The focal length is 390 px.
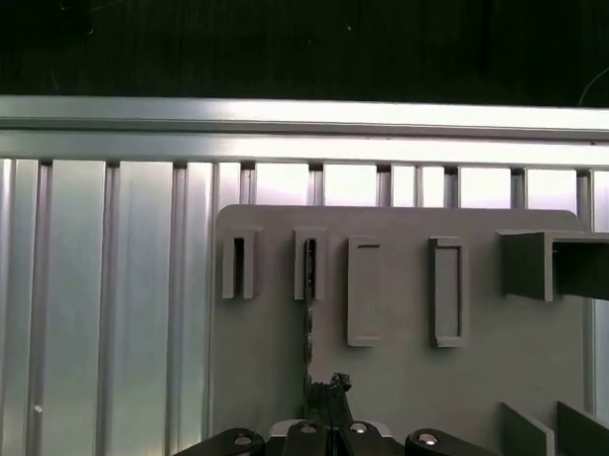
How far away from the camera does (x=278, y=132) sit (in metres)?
0.23

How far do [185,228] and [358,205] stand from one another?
3.95 inches

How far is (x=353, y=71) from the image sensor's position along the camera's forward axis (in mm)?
1066

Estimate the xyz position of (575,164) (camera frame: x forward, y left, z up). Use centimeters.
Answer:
(23.4, -16.1, 3.8)

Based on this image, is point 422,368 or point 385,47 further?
point 385,47

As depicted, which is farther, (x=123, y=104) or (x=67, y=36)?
(x=67, y=36)

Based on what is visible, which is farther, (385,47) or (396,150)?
(385,47)

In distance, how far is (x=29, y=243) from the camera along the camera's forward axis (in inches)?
8.74

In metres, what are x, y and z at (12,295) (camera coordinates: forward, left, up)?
(0.220, 0.168, -0.039)

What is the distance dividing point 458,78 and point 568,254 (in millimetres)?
1002

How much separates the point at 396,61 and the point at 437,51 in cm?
12.1

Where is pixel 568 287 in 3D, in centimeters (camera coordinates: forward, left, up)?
(21.5, -14.5, -3.3)

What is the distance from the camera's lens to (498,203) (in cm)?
23.1

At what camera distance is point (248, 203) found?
0.23 meters

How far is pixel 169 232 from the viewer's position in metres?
0.23

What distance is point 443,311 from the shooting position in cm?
21.1

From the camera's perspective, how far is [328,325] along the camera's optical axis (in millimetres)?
218

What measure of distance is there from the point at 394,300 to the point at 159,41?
1086 millimetres

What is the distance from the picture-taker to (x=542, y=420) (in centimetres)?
21.8

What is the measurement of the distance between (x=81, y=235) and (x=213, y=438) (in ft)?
0.55

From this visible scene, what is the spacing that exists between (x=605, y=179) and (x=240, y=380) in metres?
0.24
